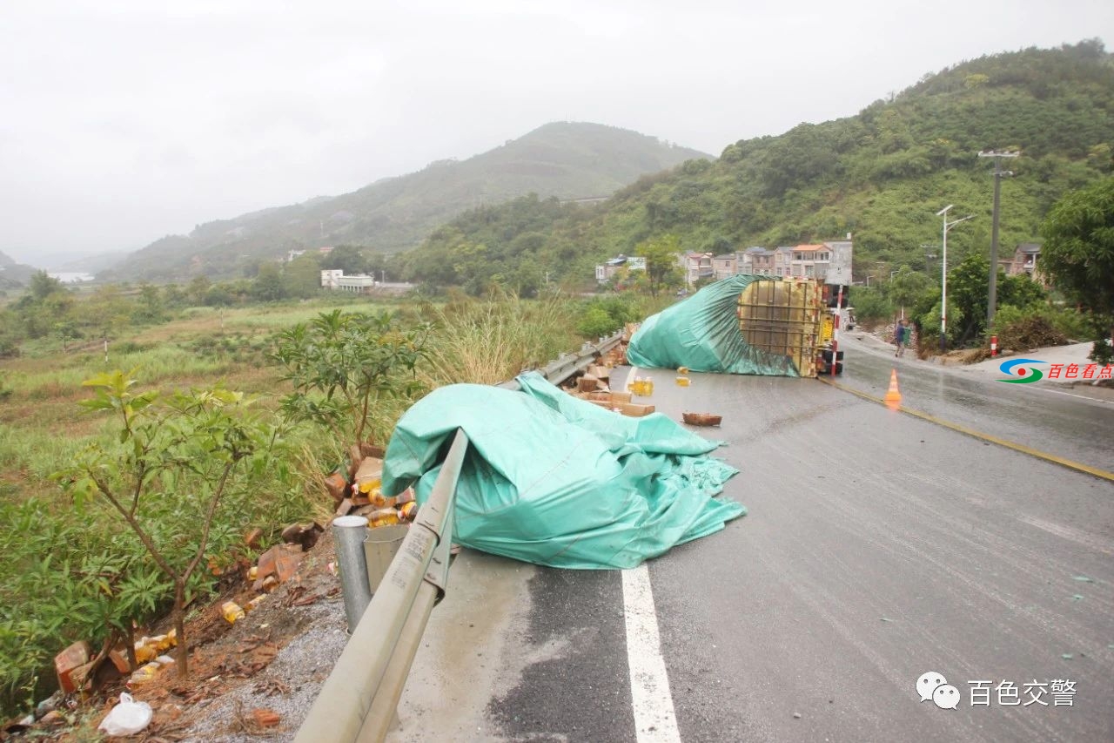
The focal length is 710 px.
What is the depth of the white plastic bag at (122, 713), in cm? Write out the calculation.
Edge pixels: (141, 701), (115, 736)
Real size: about 17.3 cm
Size in the image = sqrt((141 - 115)^2 + (736 - 701)^2) = 44 px
Distance from the camera = focal length * real size / size in the image = 710 * 17.3 / 44 = 279.2 cm
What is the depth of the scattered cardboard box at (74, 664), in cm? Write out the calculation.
Edge pixels: (72, 643), (72, 693)
Real size: about 28.3 cm
Size in the image = 693 - 643 = 50 px
Distance from the camera = focal length * real size / size in the image = 710 * 28.3 / 50 = 401.9 cm
